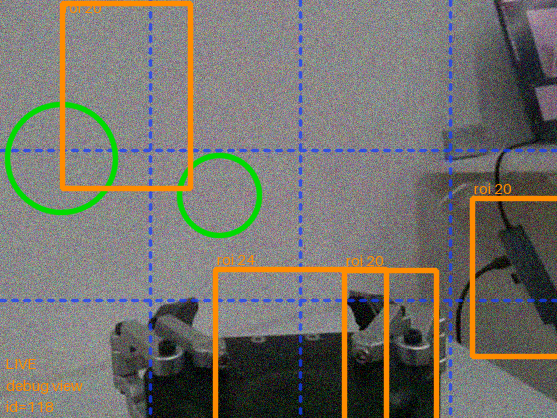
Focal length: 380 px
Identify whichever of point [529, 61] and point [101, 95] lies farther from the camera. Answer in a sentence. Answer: Measured from the camera, the farther of point [529, 61] and point [101, 95] is point [529, 61].
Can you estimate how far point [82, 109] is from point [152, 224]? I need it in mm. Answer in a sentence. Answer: The direct distance between point [152, 224] and point [82, 109] works out to 197 mm.
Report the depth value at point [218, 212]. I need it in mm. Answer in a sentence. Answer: From where the picture was taken, point [218, 212] is about 596 mm away.
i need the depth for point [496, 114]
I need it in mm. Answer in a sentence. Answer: Seen from the camera, point [496, 114] lies at a depth of 712 mm.
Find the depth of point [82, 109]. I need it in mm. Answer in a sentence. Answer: Measured from the camera, point [82, 109] is 530 mm away.
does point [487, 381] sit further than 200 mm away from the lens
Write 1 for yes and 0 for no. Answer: 1
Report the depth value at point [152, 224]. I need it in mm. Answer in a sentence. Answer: Seen from the camera, point [152, 224] lies at a depth of 571 mm.
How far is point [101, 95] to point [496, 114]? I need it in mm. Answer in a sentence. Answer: distance from point [101, 95] to point [496, 114] is roughly 682 mm
